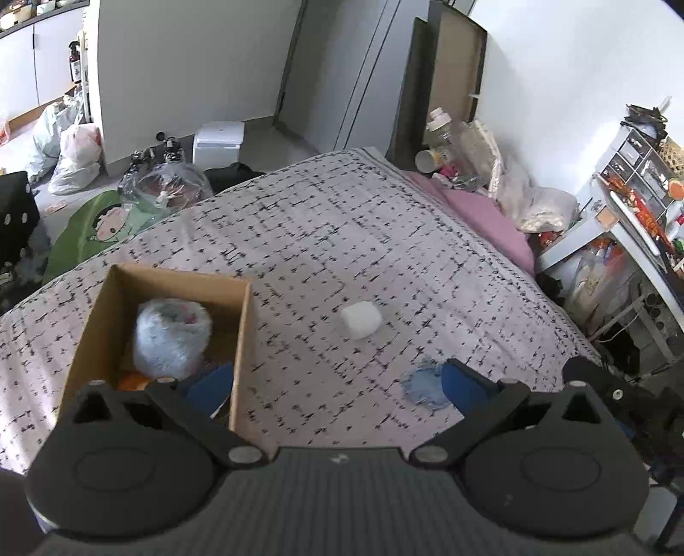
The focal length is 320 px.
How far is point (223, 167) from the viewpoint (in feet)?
3.809

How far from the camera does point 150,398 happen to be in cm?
7.7

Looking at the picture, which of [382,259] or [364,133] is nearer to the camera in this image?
[382,259]

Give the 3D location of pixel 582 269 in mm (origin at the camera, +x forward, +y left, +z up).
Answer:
(729, -711, 48)

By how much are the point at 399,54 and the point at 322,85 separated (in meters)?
0.424

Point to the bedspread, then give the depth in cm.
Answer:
[342, 240], 48.5 cm

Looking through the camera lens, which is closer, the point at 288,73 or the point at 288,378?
the point at 288,378

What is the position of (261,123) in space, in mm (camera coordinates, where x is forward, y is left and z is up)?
(1469, 399, 842)

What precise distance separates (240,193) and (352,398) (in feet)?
1.155

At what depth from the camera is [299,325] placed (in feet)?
1.251

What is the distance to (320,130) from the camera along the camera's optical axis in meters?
1.365

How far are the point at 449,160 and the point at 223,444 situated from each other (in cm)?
86.0

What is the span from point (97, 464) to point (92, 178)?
4.592 feet

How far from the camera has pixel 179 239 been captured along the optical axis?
39.9 centimetres

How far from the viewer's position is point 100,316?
0.240 m

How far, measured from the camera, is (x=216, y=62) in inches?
40.05

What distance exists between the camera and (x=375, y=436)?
0.310 meters

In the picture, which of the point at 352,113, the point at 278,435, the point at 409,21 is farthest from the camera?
the point at 352,113
